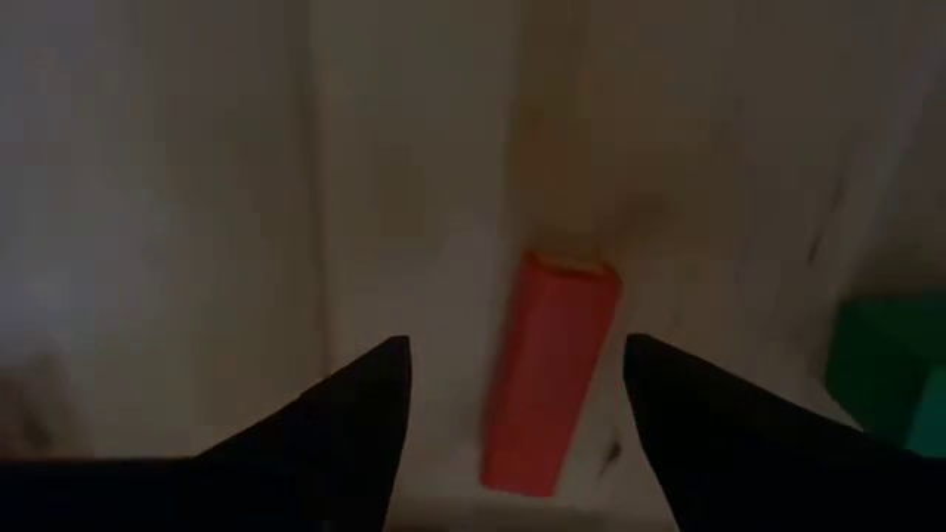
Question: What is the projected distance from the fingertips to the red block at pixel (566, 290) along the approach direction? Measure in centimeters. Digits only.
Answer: 0.7

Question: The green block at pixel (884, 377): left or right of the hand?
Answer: right

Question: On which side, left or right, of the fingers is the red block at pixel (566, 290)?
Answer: right

